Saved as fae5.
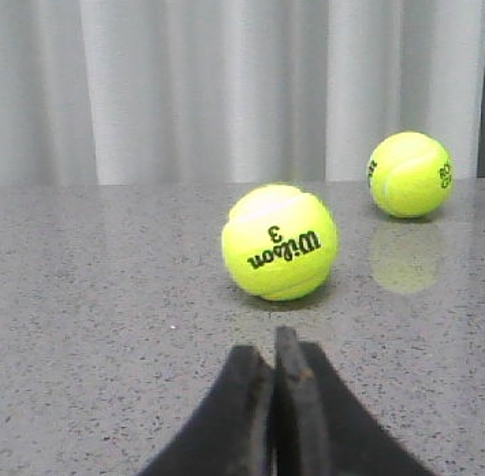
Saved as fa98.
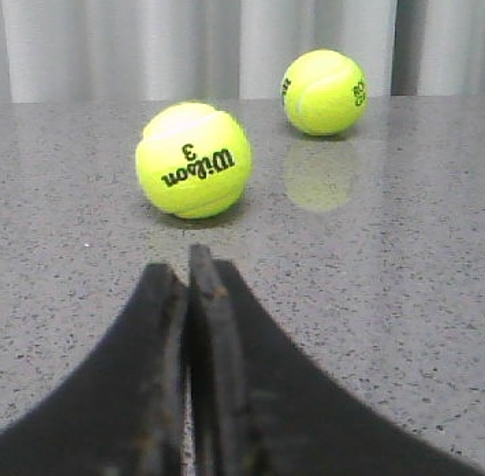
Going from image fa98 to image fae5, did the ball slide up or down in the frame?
down
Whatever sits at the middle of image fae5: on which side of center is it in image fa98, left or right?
left
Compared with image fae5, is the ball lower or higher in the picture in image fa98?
higher
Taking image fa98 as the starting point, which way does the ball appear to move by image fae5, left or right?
right
